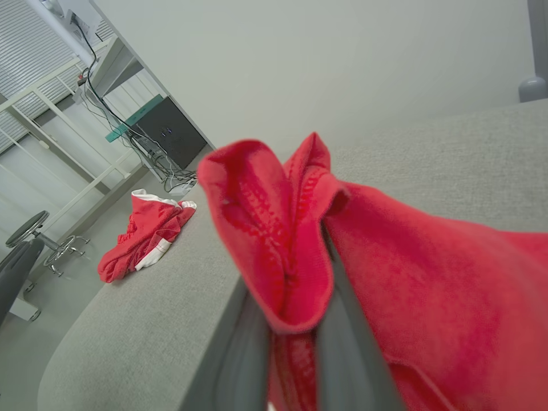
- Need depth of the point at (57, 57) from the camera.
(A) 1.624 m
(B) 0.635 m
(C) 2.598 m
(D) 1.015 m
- (C) 2.598 m
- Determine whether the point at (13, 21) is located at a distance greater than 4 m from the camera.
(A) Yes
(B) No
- (B) No
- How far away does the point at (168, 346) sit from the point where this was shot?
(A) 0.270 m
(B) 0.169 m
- (A) 0.270 m
